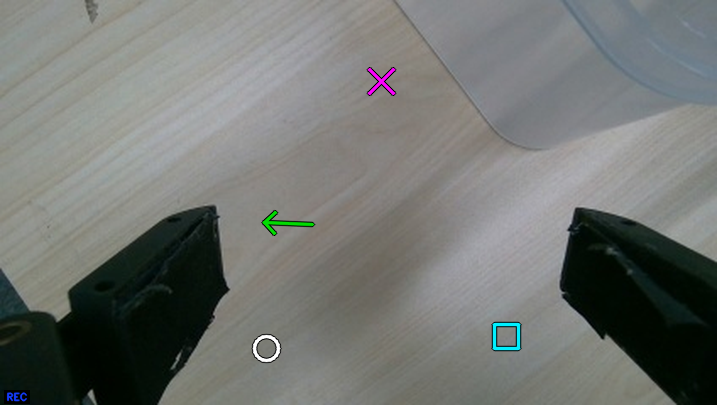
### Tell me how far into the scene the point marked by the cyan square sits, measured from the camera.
17.4 cm

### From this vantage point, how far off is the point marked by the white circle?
17.5 cm

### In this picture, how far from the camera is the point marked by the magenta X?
17.9 cm

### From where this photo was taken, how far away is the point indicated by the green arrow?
17.7 cm

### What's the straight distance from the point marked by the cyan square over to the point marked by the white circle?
11.5 cm

